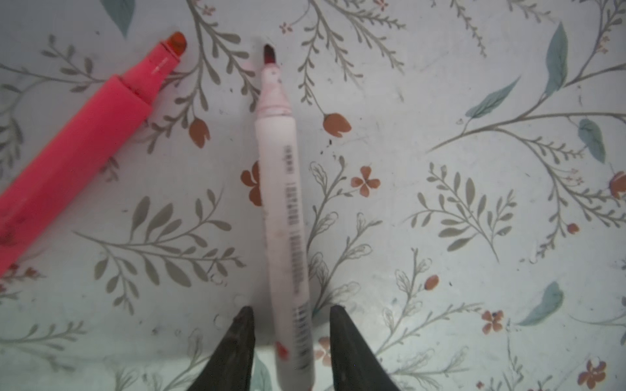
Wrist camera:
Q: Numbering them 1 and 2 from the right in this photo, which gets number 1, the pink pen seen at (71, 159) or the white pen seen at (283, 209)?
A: the white pen
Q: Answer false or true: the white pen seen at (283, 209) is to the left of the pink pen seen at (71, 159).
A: false
